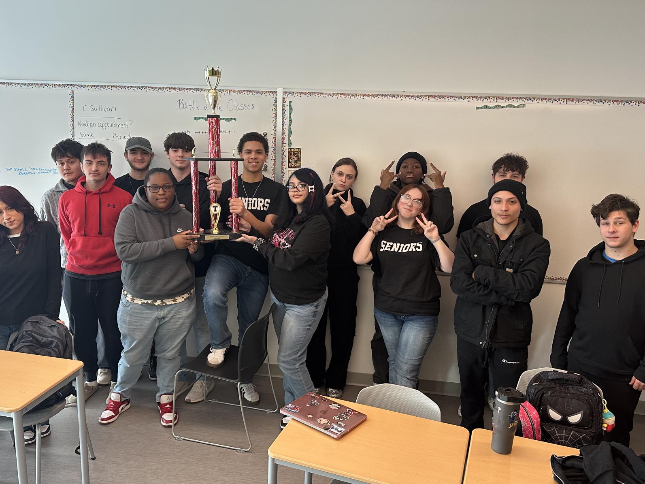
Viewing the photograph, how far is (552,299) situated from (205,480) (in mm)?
2634

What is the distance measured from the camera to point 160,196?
9.90 ft

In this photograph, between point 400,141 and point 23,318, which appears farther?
point 400,141

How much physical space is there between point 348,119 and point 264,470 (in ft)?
7.85

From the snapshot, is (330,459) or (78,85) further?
(78,85)

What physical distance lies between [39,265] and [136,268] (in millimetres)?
527

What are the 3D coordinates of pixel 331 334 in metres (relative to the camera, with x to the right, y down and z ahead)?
(0.06, 0.69, 3.81)

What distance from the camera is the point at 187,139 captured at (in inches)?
140

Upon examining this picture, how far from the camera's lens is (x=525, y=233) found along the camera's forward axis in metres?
2.79

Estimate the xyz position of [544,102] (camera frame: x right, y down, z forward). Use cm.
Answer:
(150, -94, 350)

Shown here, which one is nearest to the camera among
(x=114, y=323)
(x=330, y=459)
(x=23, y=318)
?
(x=330, y=459)

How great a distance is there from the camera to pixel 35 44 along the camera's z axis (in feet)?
12.8

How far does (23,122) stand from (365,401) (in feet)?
11.4

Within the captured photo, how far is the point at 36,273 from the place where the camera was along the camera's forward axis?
2.83m

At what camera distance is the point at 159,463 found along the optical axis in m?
2.87

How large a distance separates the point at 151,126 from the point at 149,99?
20cm

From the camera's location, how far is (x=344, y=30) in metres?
3.61

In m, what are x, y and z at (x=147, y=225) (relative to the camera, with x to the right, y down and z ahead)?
(-1.06, -0.10, 3.06)

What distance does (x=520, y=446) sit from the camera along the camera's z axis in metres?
1.95

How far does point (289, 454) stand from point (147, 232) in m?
1.76

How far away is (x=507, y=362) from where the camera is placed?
286cm

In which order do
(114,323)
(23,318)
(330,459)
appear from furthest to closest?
1. (114,323)
2. (23,318)
3. (330,459)
